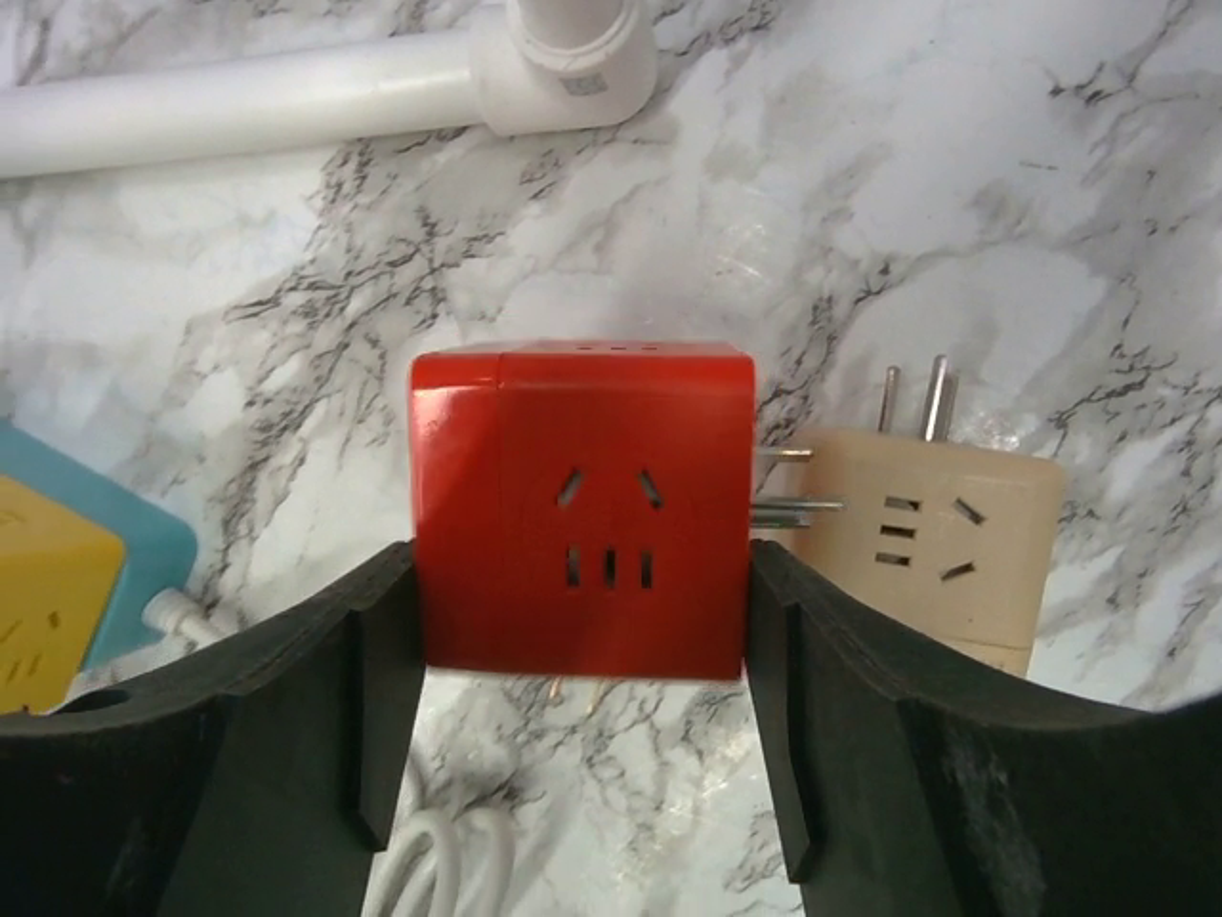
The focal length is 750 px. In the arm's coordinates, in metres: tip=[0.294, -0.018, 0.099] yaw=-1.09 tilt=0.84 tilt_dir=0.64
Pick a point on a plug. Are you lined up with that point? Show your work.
Plug: pixel (940, 539)
Going straight down, the gripper lands at: (585, 561)
Offset right in the picture: about 0.074 m
Offset up in the picture: about 0.001 m
Picture right, in the arm's axes = (cos(yaw), sin(yaw)) = (cos(-1.09), sin(-1.09)) = (0.462, -0.887)
Picture up, in the arm's axes = (-sin(yaw), cos(yaw)) = (0.887, 0.462)
Move = offset right * picture right + offset up * picture up = 0.074 * (0.462, -0.887) + 0.001 * (0.887, 0.462) = (0.035, -0.065) m
New position = tip + move = (0.294, -0.018) + (0.035, -0.065) = (0.329, -0.083) m
Distance to move = sqrt(0.035^2 + (-0.065)^2) = 0.074 m
Lined up (within 0.02 m)? 0.074 >= 0.02, so no
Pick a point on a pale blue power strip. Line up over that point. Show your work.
Pale blue power strip: pixel (159, 543)
Going straight down, the gripper lands at: (585, 561)
Offset right in the picture: about -0.157 m
Offset up in the picture: about -0.009 m (measured parallel to the ground, though from here the point appears above the landing spot)
Picture right, in the arm's axes = (cos(yaw), sin(yaw)) = (cos(-1.09), sin(-1.09)) = (0.462, -0.887)
Picture up, in the arm's axes = (-sin(yaw), cos(yaw)) = (0.887, 0.462)
Move = offset right * picture right + offset up * picture up = -0.157 * (0.462, -0.887) + (-0.009) * (0.887, 0.462) = (-0.081, 0.135) m
New position = tip + move = (0.294, -0.018) + (-0.081, 0.135) = (0.213, 0.117) m
Distance to move = sqrt((-0.081)^2 + 0.135^2) = 0.157 m
Lined up before the move (within 0.02 m)? 0.157 >= 0.02, so no
